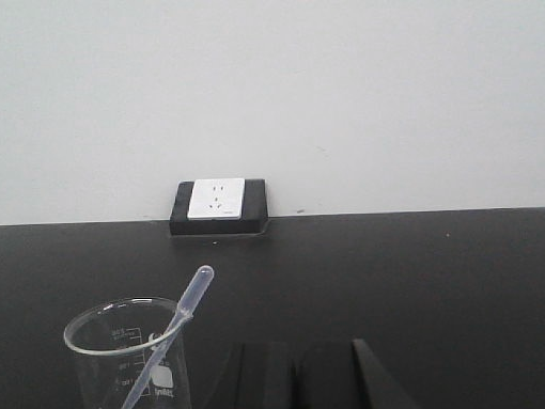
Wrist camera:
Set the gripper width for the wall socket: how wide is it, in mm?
Approximately 85 millimetres.

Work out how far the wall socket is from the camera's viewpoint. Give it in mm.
Looks like 842 millimetres.

